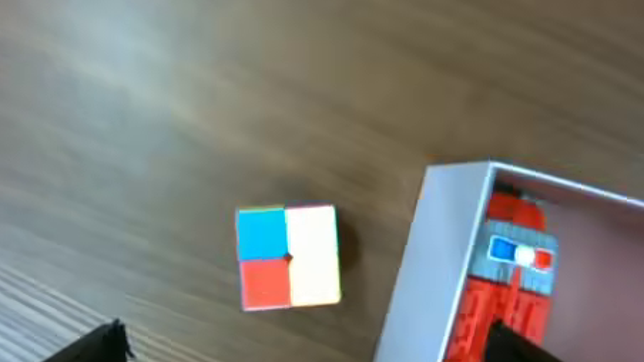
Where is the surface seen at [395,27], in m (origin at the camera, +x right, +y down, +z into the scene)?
(0.048, -0.100, 0.303)

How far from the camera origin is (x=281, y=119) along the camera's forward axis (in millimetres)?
300

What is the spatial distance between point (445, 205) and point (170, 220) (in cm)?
17.1

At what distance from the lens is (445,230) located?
24.0 cm

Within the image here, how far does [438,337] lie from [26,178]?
10.62 inches

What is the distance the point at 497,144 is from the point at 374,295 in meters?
0.126

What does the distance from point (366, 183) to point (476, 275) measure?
0.290 ft

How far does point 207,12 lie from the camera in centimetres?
30.2

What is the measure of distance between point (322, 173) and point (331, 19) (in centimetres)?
10.1

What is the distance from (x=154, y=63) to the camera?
11.79 inches

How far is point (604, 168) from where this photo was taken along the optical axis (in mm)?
303

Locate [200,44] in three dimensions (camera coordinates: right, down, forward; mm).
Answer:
(-80, -89, 301)

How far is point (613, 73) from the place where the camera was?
0.305 meters

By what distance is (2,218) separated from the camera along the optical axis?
294 millimetres

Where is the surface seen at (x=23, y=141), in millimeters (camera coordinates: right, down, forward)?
(-196, -26, 296)

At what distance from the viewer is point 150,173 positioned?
29.7 centimetres

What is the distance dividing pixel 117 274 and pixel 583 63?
333 mm

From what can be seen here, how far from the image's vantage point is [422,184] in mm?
300
